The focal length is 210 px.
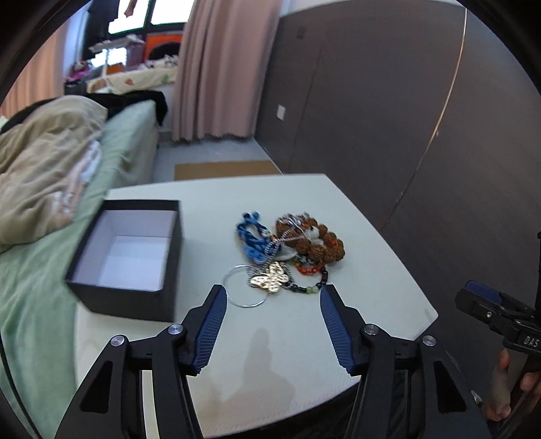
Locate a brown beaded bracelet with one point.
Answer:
(327, 242)

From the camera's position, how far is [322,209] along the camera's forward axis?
34.6 cm

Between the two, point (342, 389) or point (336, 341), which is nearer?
point (336, 341)

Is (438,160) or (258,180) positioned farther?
(438,160)

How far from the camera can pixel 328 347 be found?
7.14 inches

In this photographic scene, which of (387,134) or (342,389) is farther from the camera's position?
(387,134)

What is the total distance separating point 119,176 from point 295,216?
42.3 centimetres

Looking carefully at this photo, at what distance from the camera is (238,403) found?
13.0 centimetres

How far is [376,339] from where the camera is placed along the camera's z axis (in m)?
0.07

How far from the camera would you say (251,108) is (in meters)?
1.43

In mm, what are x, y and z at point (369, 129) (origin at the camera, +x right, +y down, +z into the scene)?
(369, -403, 661)

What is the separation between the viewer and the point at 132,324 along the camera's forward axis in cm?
15.5

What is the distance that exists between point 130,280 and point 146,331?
0.210 ft

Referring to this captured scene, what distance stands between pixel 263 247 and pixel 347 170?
28.33 inches

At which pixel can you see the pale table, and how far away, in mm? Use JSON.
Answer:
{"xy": [372, 270], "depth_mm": 266}

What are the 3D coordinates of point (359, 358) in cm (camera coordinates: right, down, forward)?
(3.2, 4.5, 6.2)

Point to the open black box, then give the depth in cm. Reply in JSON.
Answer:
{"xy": [128, 260], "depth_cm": 20.2}

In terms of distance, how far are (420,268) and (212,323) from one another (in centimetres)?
69.4

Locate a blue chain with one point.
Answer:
(252, 236)

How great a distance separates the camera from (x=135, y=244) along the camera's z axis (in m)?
0.22

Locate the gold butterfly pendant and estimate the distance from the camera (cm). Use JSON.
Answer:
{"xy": [271, 280], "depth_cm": 22.6}

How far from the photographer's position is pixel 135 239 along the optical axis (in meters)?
0.23

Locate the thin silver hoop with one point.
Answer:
(245, 287)
